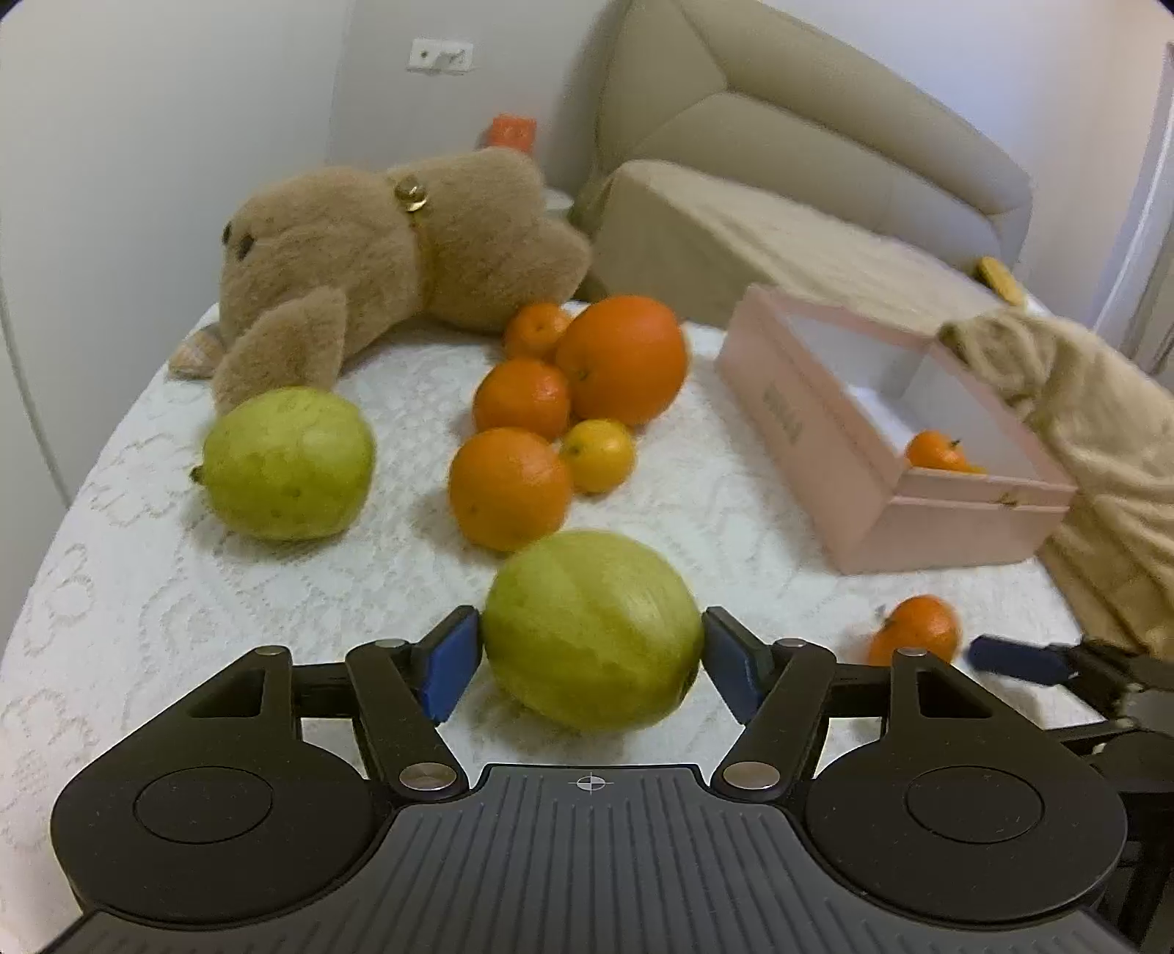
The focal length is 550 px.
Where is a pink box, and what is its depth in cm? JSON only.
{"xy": [808, 434], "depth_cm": 28.1}
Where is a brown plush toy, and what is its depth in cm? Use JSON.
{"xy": [389, 257], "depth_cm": 24.3}
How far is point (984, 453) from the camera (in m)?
0.344
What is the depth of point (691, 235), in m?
0.885
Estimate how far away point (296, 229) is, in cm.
21.4
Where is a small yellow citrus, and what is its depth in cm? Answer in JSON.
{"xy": [599, 456], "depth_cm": 24.1}
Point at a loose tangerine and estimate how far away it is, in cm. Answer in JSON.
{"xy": [921, 628], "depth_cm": 18.3}
